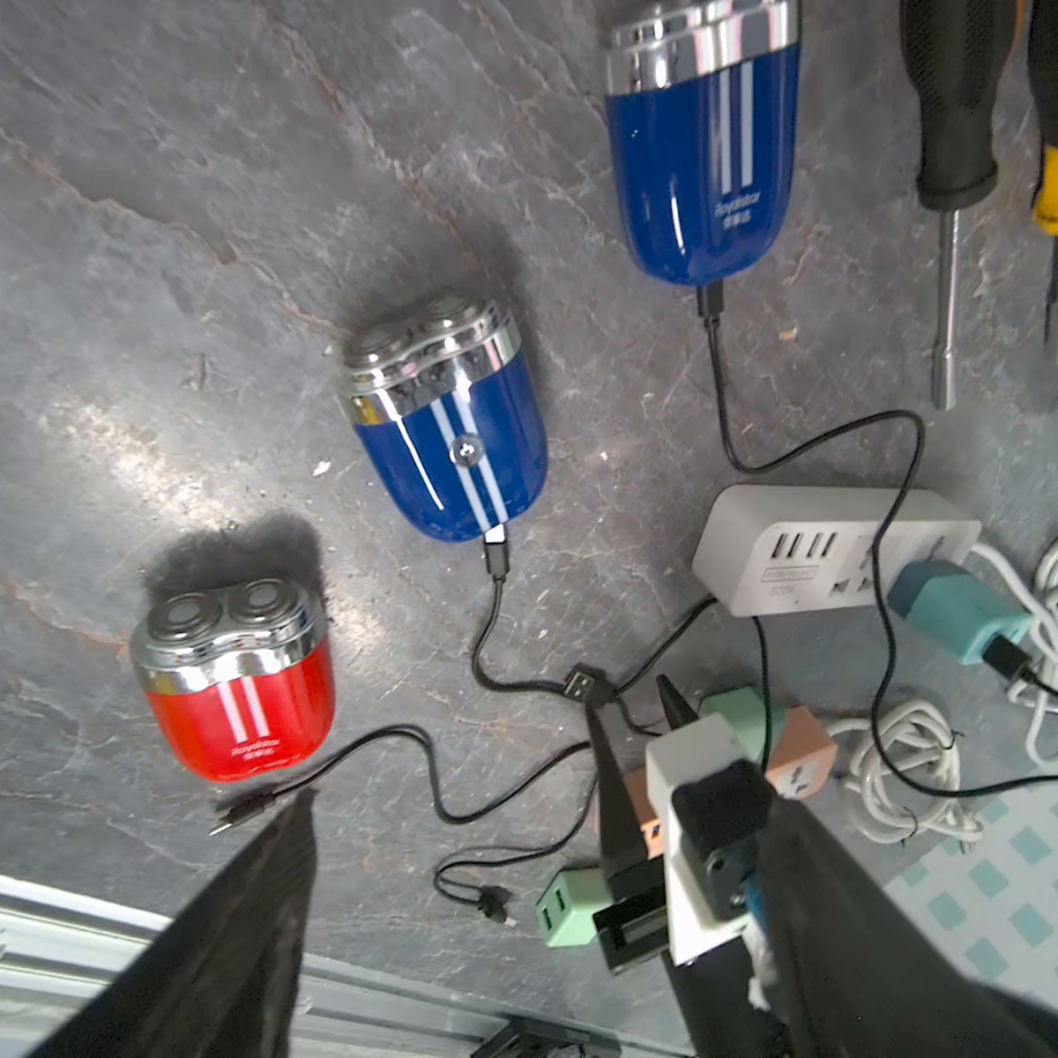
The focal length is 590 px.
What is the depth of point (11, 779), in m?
0.211
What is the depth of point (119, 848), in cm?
24.3
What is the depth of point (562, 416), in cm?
22.3
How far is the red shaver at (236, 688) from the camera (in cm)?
20.1
